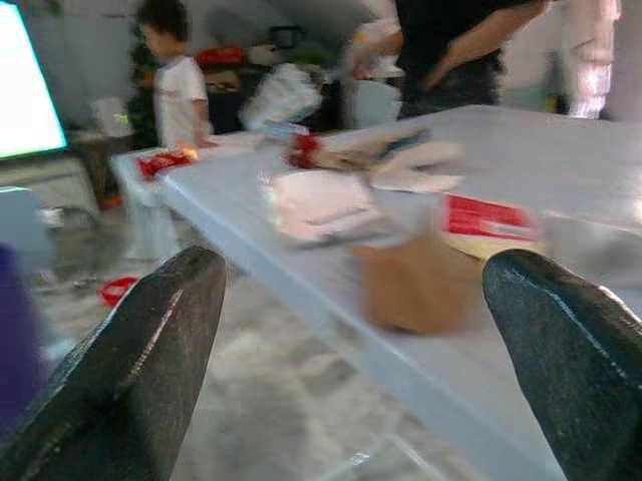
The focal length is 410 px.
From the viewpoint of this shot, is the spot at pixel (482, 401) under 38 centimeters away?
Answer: Yes.
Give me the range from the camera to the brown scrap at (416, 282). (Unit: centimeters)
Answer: Around 27.5 centimeters.
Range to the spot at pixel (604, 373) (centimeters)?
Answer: Around 6.2 centimeters.
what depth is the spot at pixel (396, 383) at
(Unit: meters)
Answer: Around 0.238 meters.
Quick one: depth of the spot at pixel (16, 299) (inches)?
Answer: Around 26.2 inches.
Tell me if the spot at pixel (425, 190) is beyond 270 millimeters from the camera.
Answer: Yes.
